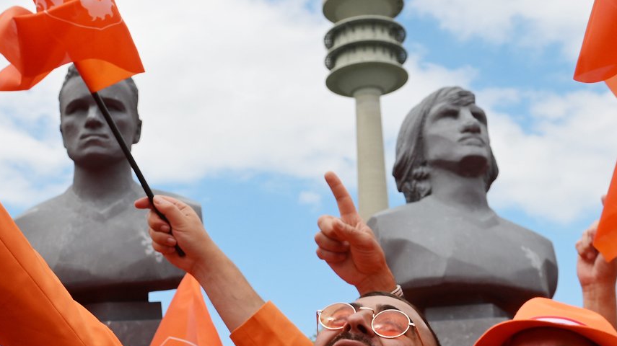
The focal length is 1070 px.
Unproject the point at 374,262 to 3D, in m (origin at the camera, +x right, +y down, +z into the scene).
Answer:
(0.23, 0.32, 3.85)

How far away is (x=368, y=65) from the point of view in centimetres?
5086

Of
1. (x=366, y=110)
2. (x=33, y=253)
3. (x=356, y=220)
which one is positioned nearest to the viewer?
(x=33, y=253)

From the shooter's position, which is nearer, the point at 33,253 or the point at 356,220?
the point at 33,253

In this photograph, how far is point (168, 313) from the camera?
182 inches

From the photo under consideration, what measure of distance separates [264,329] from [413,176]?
3.85 meters

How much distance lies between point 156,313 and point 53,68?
12.3ft

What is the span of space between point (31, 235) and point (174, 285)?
1.00m

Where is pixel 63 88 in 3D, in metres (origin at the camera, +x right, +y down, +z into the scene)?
(-1.64, -0.57, 7.09)

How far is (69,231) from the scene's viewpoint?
6.85 metres

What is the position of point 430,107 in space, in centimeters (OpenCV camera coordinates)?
(81, -44, 728)

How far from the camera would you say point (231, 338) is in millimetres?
3535

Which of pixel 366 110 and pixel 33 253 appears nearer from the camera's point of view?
pixel 33 253

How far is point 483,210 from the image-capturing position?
7.13 metres

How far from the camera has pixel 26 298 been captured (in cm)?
252

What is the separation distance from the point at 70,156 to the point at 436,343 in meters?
4.25

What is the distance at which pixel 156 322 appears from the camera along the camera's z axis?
688 cm

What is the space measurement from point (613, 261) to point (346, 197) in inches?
40.5

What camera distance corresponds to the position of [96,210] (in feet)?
22.8

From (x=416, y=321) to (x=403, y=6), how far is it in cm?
5011

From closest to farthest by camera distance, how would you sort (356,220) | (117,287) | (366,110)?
(356,220), (117,287), (366,110)

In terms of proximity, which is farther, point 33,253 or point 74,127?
point 74,127

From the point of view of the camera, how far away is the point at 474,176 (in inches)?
284
